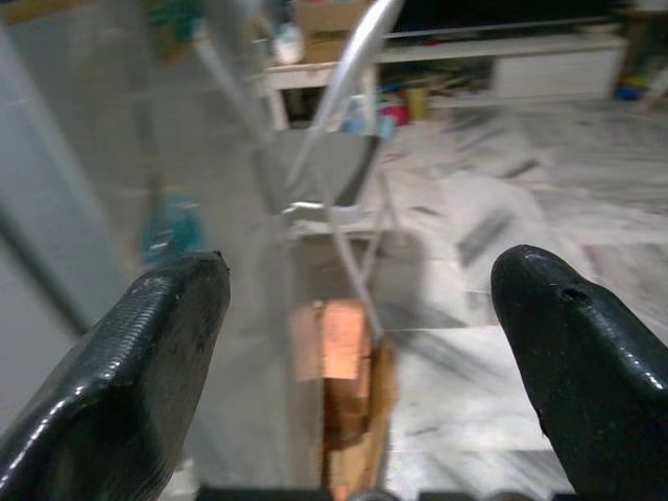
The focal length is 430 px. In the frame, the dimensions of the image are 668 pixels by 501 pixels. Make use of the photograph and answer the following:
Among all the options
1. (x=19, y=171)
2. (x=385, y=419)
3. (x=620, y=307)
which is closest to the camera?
(x=620, y=307)

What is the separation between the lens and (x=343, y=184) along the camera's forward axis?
0.909 m

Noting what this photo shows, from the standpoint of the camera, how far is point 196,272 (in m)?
0.083

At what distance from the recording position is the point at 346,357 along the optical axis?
812mm

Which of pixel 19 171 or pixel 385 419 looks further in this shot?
pixel 385 419

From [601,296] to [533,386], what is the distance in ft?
0.078

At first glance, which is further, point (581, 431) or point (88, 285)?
point (88, 285)

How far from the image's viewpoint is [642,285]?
1.115m

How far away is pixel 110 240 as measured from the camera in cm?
18.8

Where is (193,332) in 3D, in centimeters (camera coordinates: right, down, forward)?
(-2.7, 1.6, 8.0)

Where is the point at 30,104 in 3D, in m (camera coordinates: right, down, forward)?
(-0.108, -0.051, 0.150)

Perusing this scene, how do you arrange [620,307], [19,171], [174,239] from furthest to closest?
[174,239] → [19,171] → [620,307]

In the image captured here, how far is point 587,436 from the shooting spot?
0.228ft

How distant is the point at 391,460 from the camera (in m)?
0.832

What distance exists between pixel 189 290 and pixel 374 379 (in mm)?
899

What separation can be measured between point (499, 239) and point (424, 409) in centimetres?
64.3

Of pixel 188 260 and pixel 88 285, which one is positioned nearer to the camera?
pixel 188 260

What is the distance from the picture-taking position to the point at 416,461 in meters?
0.826

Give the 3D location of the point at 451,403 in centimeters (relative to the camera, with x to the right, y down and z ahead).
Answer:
(24.2, 33.1, 91.2)

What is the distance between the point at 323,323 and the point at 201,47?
2.111 feet

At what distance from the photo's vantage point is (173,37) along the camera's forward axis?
0.269m

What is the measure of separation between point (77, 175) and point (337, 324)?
2.415ft

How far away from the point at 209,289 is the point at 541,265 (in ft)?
0.229
